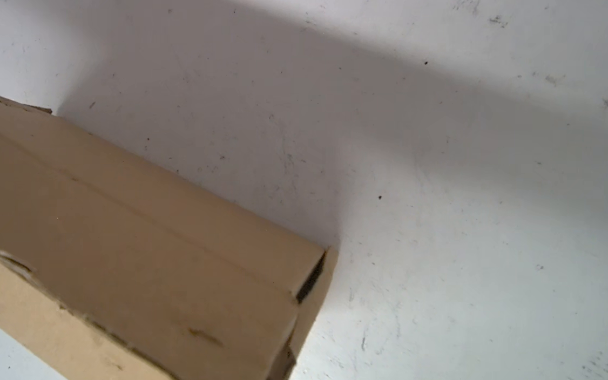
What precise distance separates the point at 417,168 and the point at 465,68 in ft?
0.244

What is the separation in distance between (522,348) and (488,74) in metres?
0.173

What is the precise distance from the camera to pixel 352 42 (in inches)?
11.31

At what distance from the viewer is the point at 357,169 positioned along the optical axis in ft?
0.914

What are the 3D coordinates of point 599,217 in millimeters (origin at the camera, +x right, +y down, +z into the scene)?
(184, 16, 258)

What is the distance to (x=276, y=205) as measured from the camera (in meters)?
0.284

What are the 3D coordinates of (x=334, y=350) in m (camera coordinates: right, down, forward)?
(0.020, 0.109, 0.270)

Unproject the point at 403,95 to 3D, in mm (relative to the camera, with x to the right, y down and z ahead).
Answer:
(70, -65, 279)

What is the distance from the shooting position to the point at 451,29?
279 mm

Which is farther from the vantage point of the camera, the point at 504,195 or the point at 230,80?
the point at 230,80

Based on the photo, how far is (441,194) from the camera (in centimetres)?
27.0

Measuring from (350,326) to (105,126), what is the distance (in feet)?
0.851

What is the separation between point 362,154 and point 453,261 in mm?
93

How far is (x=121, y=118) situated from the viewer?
30.6 cm

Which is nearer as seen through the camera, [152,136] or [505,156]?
[505,156]

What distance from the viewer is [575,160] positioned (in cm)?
26.3

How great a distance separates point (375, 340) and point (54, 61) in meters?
0.365

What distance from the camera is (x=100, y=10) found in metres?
0.319

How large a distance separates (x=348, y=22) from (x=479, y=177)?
14.3 cm

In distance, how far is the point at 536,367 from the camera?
0.255 m
